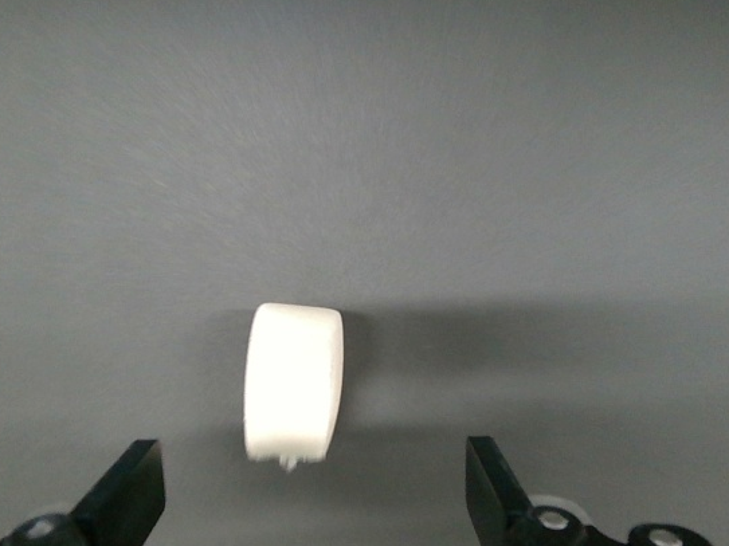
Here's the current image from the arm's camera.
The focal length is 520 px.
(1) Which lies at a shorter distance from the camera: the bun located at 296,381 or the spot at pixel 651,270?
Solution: The bun located at 296,381.
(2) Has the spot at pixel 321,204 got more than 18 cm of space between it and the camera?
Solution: Yep.
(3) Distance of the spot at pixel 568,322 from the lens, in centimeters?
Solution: 23.7 cm.
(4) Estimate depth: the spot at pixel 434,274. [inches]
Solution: 9.2 in.
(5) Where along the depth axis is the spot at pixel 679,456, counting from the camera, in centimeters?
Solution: 24.3 cm.
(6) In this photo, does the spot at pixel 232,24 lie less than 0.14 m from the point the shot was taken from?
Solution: Nope.
